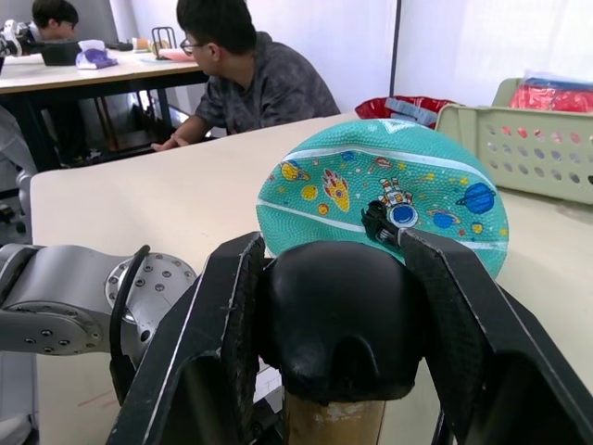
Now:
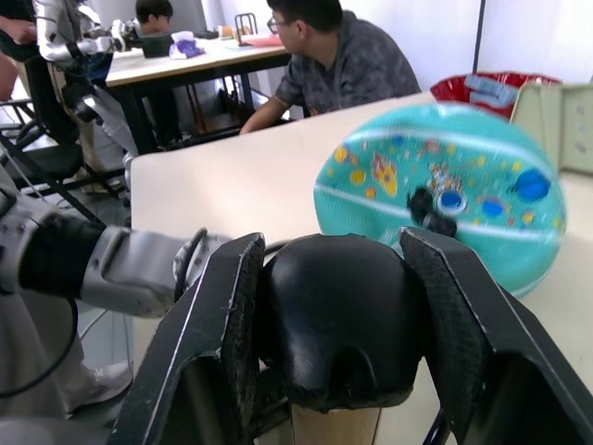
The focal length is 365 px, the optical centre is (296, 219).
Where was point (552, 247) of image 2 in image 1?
[501, 254]
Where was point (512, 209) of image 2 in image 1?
[463, 221]
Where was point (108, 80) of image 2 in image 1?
[0, 87]
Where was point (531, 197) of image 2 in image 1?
[479, 208]
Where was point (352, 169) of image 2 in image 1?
[303, 185]
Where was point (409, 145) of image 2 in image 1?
[359, 160]
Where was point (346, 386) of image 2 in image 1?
on the gripper
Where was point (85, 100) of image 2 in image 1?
out of view
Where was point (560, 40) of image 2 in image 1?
[460, 71]
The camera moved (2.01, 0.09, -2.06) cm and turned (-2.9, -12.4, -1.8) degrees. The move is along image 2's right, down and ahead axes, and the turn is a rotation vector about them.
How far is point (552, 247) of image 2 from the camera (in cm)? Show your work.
In image 1: (501, 254)
Lens distortion: small
With the camera's turn undone = (501, 254) rotated by (2.9, 12.4, 1.8) degrees = (619, 248)
Disparity in x = 619 − 552 = 67 px
Pixels from centre = 619 − 296 = 323 px
Depth = (focal length × move right − pixels from centre × move ahead) / disparity = (365 × 2.01 − 323 × (-2.06)) / 67 = (733.65 − (-665.38)) / 67 = 1399.03 / 67 = 20.9 cm
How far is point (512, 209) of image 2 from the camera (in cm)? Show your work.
In image 1: (463, 221)
Lens distortion: small
With the camera's turn undone = (463, 221) rotated by (2.9, 12.4, 1.8) degrees = (571, 209)
Disparity in x = 571 − 512 = 59 px
Pixels from centre = 571 − 296 = 275 px
Depth = (focal length × move right − pixels from centre × move ahead) / disparity = (365 × 2.01 − 275 × (-2.06)) / 59 = (733.65 − (-566.5)) / 59 = 1300.15 / 59 = 22.0 cm
